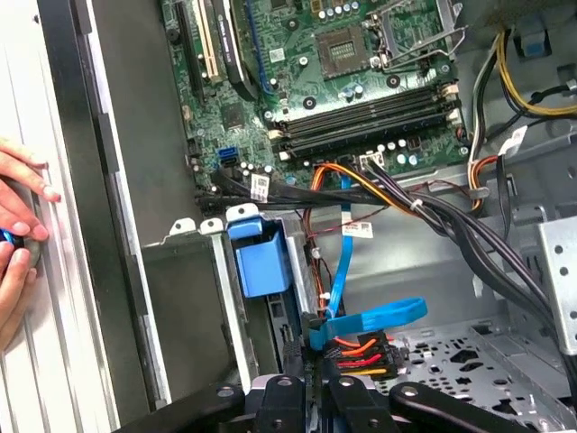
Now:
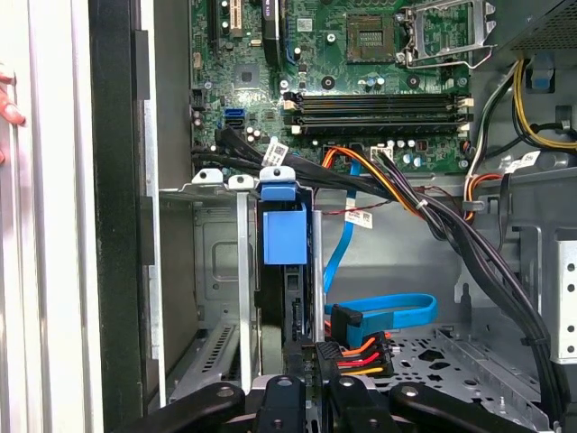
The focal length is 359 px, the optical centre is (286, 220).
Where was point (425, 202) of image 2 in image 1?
[420, 201]
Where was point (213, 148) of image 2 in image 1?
[214, 189]
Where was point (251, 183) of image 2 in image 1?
[220, 225]
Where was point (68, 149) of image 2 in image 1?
hidden
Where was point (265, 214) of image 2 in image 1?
[237, 251]
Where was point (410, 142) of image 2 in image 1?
[401, 142]
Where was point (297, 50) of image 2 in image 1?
[272, 80]
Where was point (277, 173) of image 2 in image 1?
[241, 211]
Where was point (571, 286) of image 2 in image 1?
[563, 269]
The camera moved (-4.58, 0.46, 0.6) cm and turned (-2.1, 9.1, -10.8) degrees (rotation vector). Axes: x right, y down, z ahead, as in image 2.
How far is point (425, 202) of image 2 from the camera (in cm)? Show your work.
In image 1: (420, 201)
Lens distortion: small
Corrected for the turn = (420, 201) rotated by (2.1, -9.1, 10.8) degrees = (361, 208)
Shift in x = 361 - 425 = -64 px
Pixels from centre = 361 - 286 = 75 px
Depth = (focal length · move right - pixels from centre · move ahead) / shift = (359 · (-4.58) - 75 · 0.6) / (-64) = (-1644.22 - 45) / (-64) = -1689.22 / (-64) = 26.4 cm
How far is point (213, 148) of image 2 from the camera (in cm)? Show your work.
In image 1: (214, 189)
Lens distortion: small
Corrected for the turn = (214, 189) rotated by (2.1, -9.1, 10.8) degrees = (161, 155)
Shift in x = 161 - 213 = -52 px
Pixels from centre = 161 - 286 = -125 px
Depth = (focal length · move right - pixels from centre · move ahead) / shift = (359 · (-4.58) - (-125) · 0.6) / (-52) = (-1644.22 - (-75)) / (-52) = -1569.22 / (-52) = 30.2 cm
